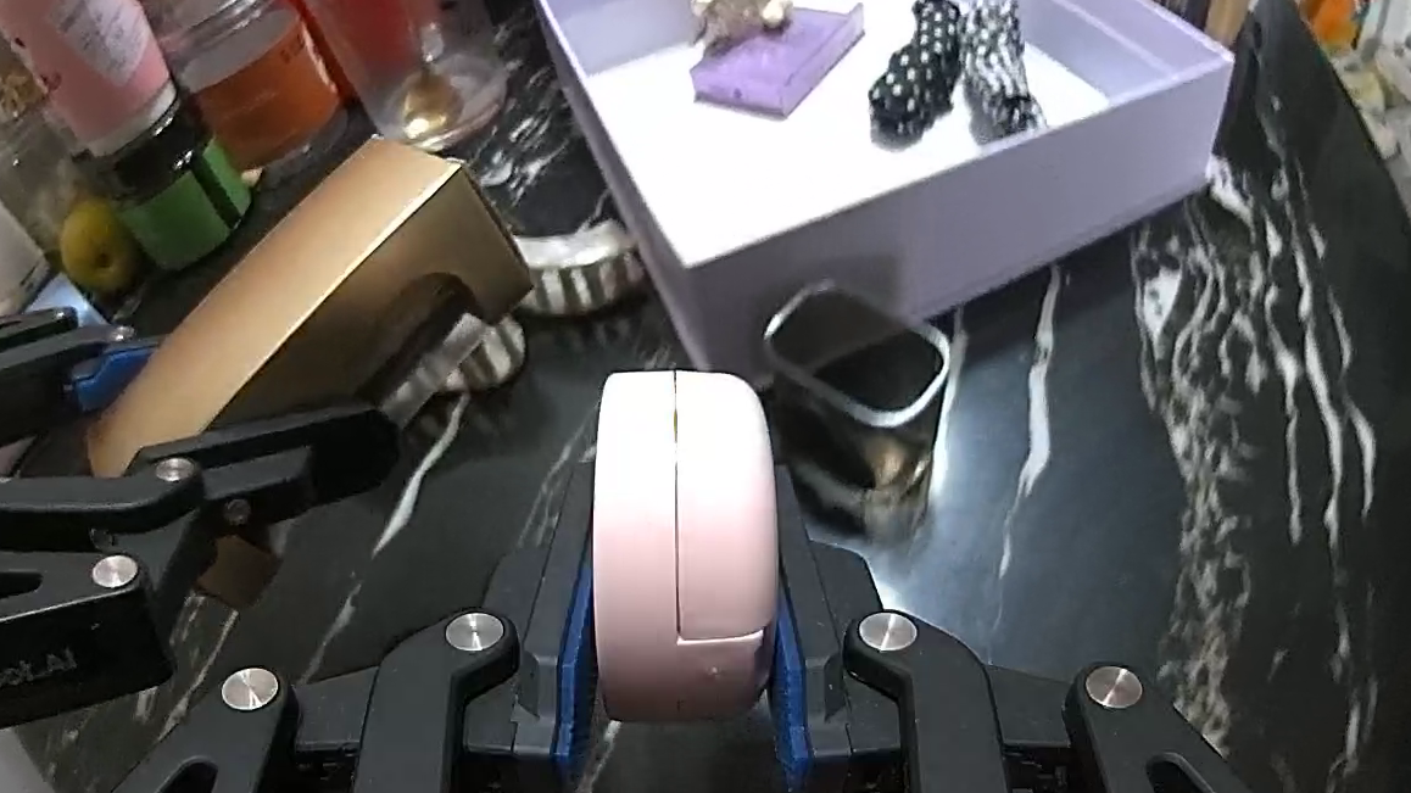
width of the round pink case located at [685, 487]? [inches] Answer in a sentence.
I'd put it at 0.8 in.
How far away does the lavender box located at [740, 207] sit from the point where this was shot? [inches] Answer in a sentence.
Its depth is about 11.3 in.
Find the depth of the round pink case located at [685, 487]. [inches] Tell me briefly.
Maybe 3.2 in.
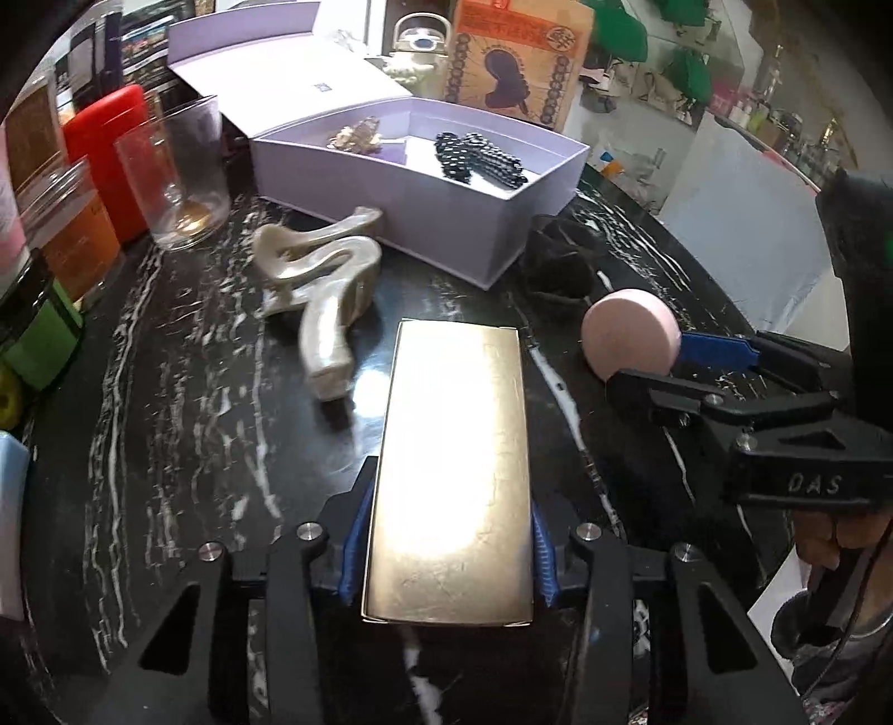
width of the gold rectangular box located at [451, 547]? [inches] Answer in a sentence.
I'd put it at 1.7 in.
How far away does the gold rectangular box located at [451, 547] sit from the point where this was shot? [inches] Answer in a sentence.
Its depth is about 3.1 in.
